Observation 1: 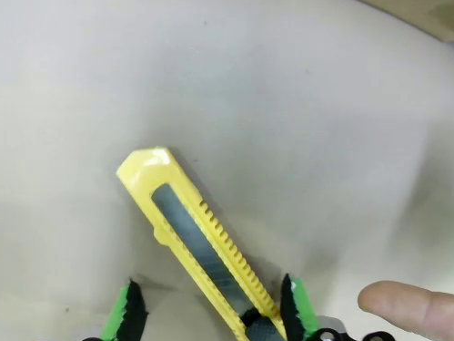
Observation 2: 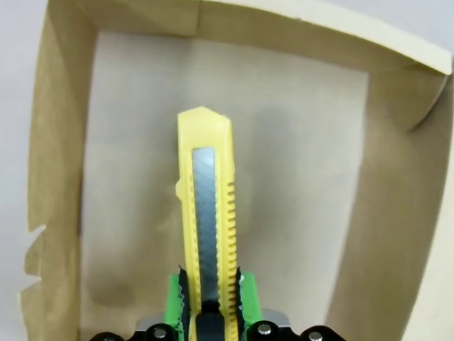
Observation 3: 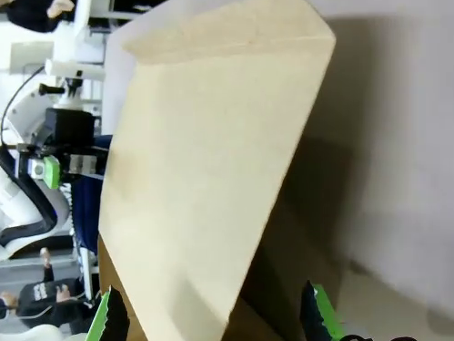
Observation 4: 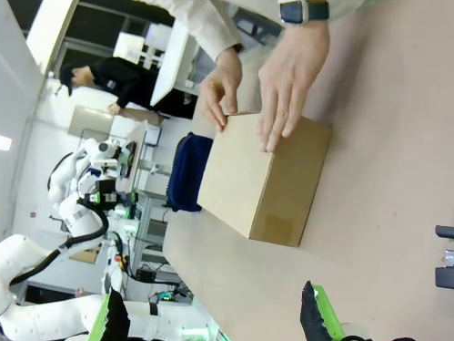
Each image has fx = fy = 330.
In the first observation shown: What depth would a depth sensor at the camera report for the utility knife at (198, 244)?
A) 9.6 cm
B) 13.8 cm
B
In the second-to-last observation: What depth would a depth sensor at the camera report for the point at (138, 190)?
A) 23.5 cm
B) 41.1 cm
A
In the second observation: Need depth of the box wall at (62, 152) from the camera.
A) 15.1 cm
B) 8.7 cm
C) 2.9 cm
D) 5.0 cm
A
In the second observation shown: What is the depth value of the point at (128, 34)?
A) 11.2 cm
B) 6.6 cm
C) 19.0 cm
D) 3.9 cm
C
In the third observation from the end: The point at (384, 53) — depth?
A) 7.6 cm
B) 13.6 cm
B
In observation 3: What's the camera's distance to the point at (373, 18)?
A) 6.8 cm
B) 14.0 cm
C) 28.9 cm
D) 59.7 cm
B
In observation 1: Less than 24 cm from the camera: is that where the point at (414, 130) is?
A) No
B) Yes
B
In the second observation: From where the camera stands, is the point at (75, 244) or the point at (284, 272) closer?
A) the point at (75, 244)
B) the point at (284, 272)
A
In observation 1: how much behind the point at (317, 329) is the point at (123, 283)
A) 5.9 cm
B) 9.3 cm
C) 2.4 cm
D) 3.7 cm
D
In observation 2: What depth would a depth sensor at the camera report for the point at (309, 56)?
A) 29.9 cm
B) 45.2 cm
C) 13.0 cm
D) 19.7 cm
D
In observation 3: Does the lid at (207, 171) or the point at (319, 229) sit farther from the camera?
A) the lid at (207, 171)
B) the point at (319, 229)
B
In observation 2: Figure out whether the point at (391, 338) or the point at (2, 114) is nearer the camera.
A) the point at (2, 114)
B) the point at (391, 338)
B
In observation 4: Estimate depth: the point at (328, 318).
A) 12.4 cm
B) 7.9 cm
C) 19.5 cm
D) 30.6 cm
A
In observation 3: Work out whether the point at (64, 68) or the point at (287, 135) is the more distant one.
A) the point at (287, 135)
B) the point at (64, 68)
B
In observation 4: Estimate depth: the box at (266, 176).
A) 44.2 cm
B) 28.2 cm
A
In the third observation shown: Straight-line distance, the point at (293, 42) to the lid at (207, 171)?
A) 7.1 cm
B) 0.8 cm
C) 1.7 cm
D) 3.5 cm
A
